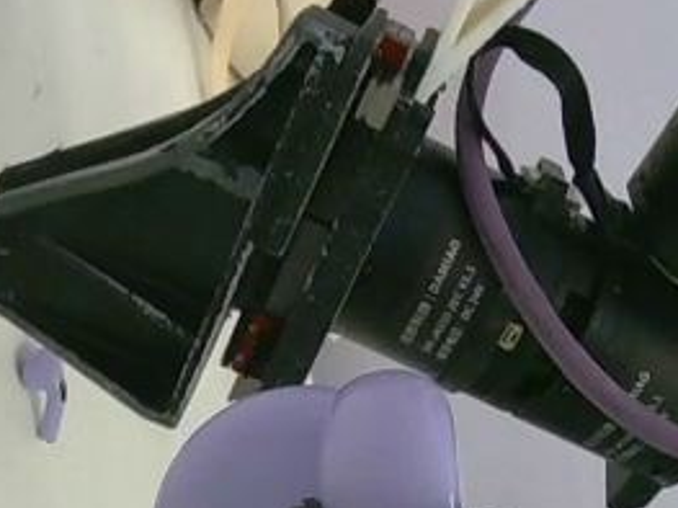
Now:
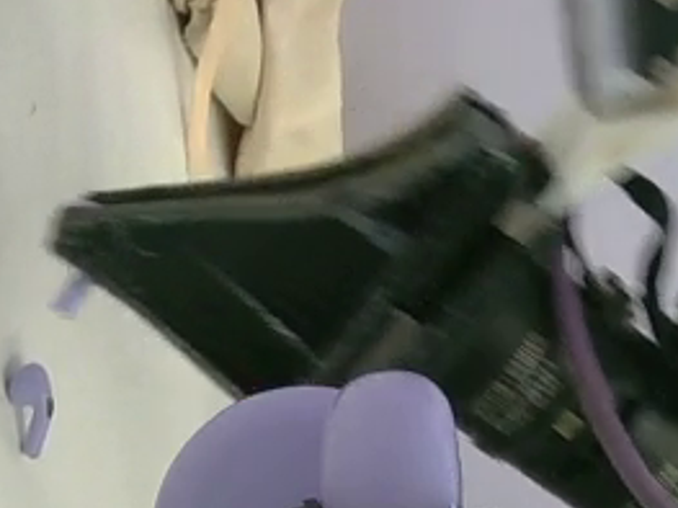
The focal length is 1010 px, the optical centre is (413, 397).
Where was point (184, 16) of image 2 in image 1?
out of view
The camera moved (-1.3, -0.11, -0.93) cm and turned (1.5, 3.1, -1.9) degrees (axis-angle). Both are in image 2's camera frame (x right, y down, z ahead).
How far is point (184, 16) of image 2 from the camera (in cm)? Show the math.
In image 1: out of view, so can't triangulate
Estimated depth ≈ 55.6 cm
